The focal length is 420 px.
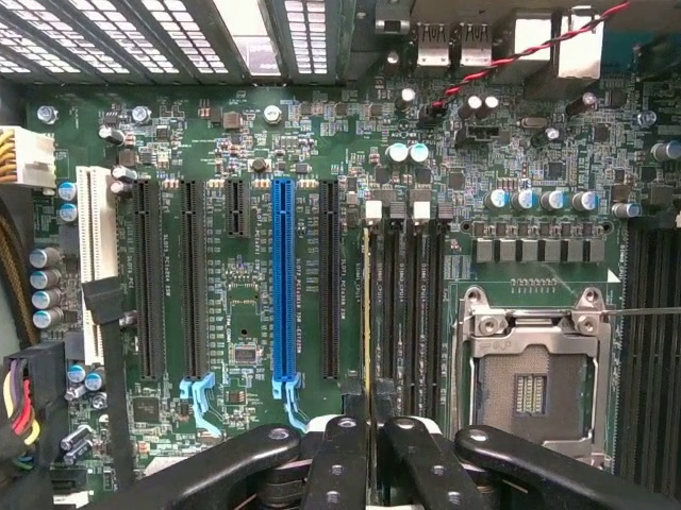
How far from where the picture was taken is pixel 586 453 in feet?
0.645

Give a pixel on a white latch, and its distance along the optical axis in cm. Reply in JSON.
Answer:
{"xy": [372, 208], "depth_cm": 17.1}

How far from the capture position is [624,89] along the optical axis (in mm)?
188

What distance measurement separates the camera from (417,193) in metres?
0.183

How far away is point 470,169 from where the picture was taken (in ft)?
0.621

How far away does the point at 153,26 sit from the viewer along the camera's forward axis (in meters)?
0.131

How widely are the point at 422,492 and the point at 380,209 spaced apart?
114 millimetres

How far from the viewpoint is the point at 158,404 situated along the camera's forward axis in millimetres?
195

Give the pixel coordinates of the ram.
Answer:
[368, 319]

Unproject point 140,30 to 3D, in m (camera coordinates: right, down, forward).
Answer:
(-0.064, -0.074, 0.133)

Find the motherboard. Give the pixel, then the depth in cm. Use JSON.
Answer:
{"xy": [245, 159], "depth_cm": 18.8}

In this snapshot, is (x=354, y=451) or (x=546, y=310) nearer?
(x=354, y=451)

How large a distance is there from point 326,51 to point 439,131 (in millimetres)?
65

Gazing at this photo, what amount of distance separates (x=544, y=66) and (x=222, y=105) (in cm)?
13.6

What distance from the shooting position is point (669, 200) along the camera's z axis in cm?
18.8

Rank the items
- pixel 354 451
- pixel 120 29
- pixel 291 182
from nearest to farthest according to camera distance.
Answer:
pixel 354 451 < pixel 120 29 < pixel 291 182

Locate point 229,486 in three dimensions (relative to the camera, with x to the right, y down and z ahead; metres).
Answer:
(-0.022, 0.045, 0.083)

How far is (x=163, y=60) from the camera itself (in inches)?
6.20

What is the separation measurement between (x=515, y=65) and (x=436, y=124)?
0.037 meters

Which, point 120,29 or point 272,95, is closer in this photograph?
point 120,29

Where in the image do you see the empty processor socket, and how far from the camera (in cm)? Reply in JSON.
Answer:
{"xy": [532, 372], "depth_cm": 19.4}
